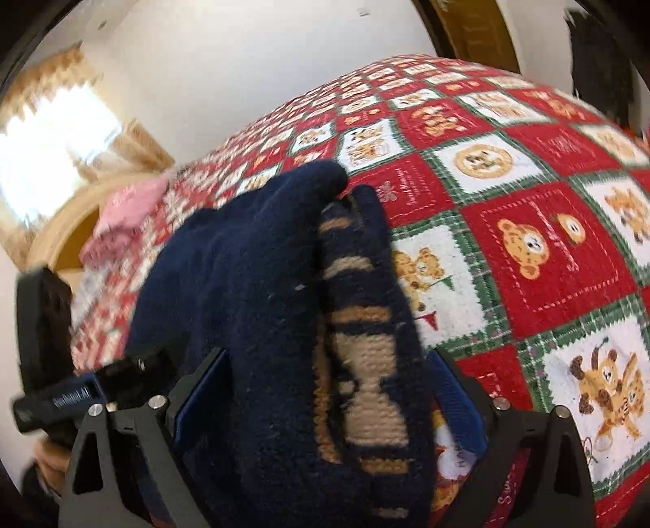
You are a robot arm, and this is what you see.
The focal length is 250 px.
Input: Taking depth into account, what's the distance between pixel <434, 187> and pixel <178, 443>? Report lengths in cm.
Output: 22.2 cm
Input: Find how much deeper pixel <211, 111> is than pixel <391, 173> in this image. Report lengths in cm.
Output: 132.5 cm
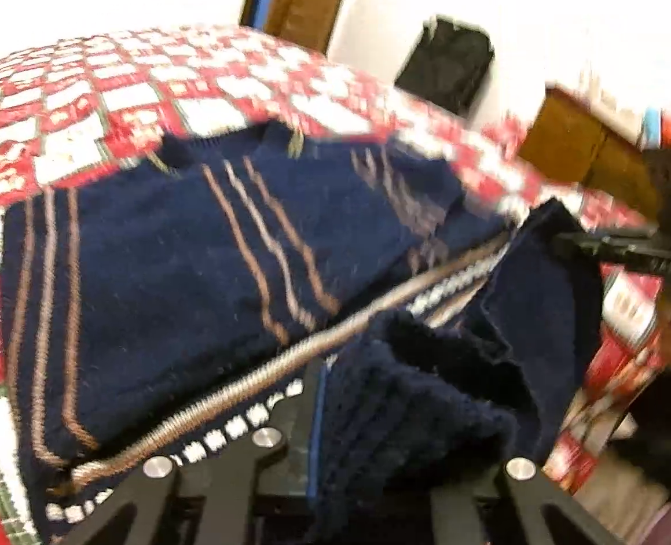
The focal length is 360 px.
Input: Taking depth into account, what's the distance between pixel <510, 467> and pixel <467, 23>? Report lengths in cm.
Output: 246.9 cm
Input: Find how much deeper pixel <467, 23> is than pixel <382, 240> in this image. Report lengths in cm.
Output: 146.0 cm
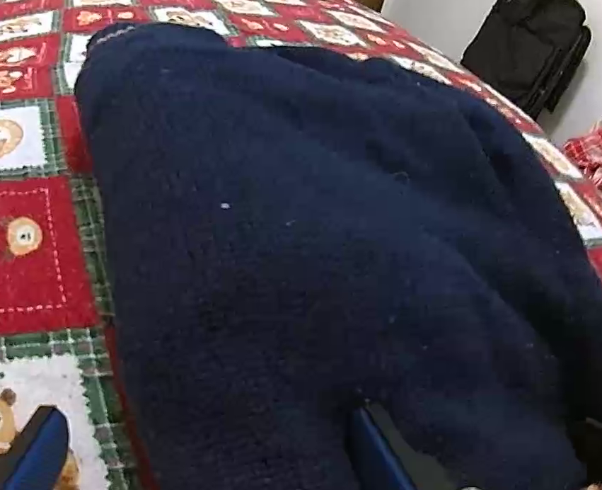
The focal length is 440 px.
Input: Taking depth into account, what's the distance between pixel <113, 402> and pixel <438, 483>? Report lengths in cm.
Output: 11.0 cm
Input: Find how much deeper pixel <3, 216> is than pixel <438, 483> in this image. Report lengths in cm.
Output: 9.7 cm
